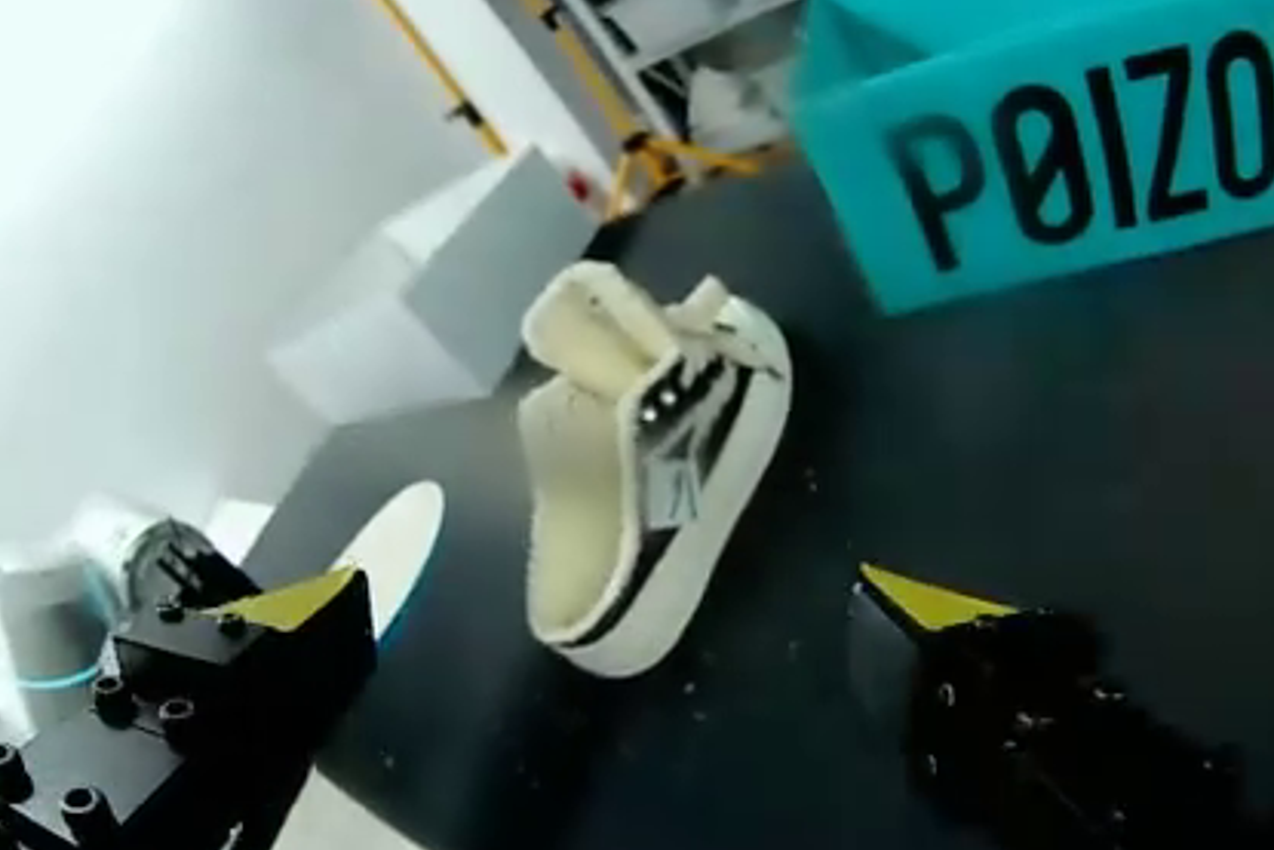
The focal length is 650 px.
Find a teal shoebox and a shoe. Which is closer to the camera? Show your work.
Teal shoebox: pixel (1091, 84), depth ≈ 23.8 cm
Shoe: pixel (661, 409), depth ≈ 33.1 cm
Depths: 23.8 < 33.1
Closer: teal shoebox
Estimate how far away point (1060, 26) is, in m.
0.228
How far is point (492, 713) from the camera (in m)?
0.341
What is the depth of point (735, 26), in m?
2.298
